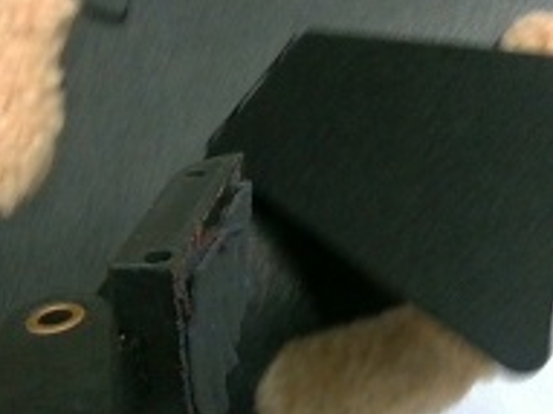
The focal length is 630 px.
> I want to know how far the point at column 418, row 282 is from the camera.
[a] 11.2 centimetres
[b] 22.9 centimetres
a
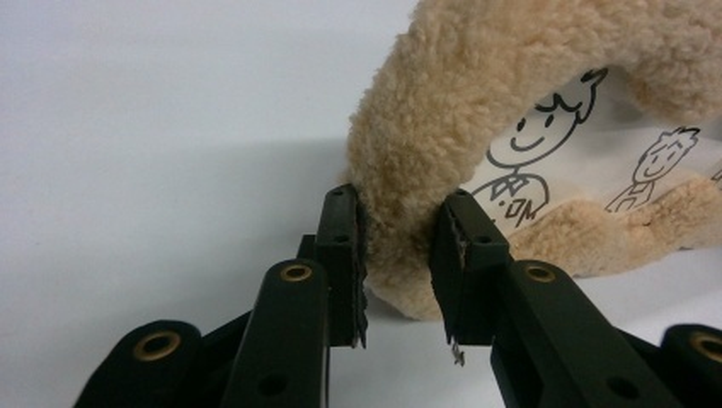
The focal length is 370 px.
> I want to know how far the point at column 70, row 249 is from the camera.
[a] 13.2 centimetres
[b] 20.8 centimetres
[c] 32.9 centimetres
a
